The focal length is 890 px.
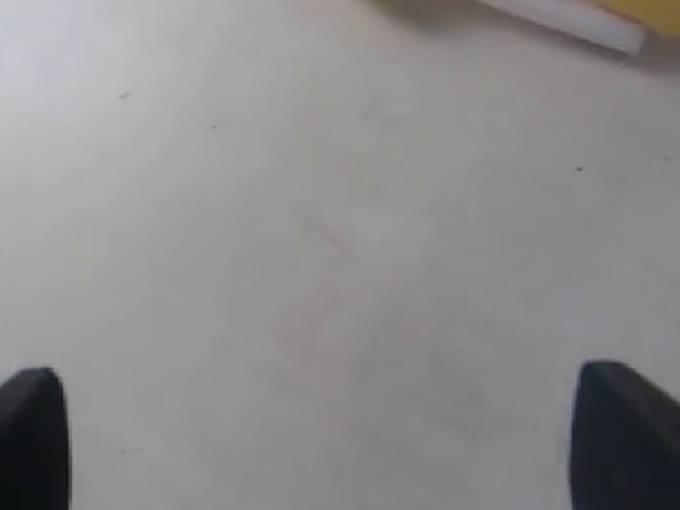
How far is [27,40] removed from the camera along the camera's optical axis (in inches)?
13.89

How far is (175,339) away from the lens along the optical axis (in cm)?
33.8

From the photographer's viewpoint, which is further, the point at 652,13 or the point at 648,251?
the point at 648,251

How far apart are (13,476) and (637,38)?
0.897 ft

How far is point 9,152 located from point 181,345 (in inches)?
4.11

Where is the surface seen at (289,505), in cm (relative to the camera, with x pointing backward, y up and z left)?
(-32.9, -9.0, 1.8)

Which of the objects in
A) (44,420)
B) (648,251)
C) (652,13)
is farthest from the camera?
(648,251)

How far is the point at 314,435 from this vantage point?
329 millimetres

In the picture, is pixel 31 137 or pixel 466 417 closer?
pixel 466 417

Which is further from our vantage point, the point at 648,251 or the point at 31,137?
the point at 31,137

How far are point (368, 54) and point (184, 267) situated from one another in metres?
0.107

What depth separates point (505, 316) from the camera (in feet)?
1.058

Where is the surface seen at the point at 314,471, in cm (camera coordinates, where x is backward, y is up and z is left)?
(-32.8, -7.8, 0.9)

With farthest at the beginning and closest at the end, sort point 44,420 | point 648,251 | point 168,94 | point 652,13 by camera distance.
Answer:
point 168,94
point 648,251
point 652,13
point 44,420

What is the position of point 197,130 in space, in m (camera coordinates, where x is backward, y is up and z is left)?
(-0.341, 0.048, 0.055)

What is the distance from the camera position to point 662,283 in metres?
0.316

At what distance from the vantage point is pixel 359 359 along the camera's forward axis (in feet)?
1.077

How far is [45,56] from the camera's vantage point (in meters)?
0.351

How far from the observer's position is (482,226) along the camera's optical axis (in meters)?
0.325

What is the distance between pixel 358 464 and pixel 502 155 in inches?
4.86

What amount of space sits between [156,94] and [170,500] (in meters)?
0.154

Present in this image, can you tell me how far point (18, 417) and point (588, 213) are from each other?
0.254 metres

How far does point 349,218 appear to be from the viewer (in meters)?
0.331
